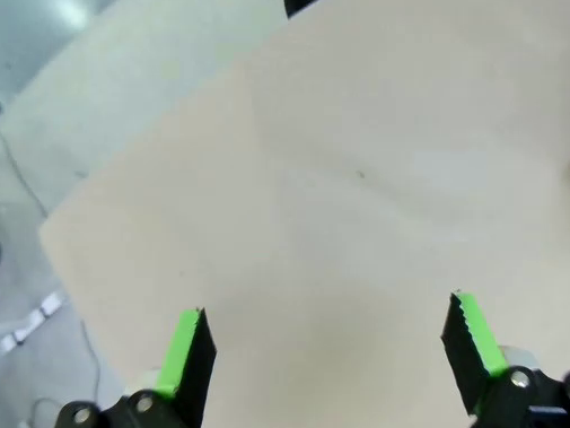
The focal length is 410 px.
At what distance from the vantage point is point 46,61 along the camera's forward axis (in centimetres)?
157.1

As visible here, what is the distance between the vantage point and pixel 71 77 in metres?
1.53

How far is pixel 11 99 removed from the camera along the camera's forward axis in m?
1.59

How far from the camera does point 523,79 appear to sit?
0.35 metres

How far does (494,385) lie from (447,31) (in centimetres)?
37.8

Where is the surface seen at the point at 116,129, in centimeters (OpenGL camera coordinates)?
(-65.3, 32.5, -147.3)

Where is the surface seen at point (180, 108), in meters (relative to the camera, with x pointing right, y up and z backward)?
(-0.109, 0.108, -0.406)

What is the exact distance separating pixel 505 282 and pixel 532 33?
0.26m

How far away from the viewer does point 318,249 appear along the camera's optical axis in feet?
1.21

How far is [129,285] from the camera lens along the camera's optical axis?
400mm

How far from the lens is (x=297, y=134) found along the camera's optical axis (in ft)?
1.25

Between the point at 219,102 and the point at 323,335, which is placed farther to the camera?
the point at 219,102

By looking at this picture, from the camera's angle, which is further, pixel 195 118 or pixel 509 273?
pixel 195 118

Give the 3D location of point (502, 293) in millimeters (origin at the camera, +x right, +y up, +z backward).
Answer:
(200, -74, -336)

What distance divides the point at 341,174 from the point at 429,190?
0.271 feet

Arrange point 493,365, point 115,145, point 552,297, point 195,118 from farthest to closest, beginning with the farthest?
point 115,145
point 195,118
point 552,297
point 493,365

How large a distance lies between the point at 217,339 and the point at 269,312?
0.194 feet

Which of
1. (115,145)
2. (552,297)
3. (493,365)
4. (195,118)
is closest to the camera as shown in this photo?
(493,365)

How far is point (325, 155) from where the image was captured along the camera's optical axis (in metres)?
0.38

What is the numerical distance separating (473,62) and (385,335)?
0.915ft

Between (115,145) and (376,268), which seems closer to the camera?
(376,268)

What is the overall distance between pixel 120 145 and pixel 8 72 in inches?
34.36

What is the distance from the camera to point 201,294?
1.265 feet
